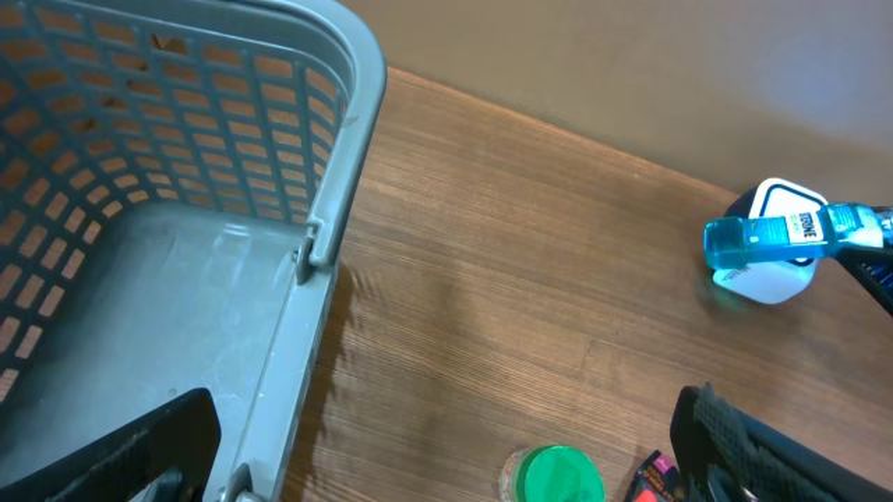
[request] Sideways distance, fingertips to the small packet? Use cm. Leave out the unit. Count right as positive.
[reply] 19.7
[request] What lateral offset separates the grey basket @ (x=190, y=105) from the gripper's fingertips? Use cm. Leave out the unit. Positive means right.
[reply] -19.1
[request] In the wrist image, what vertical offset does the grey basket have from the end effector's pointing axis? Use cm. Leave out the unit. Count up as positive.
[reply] 2.4
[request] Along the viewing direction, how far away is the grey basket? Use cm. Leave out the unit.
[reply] 33.5
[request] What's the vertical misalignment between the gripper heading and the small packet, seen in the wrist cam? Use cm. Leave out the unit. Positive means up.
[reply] -31.6
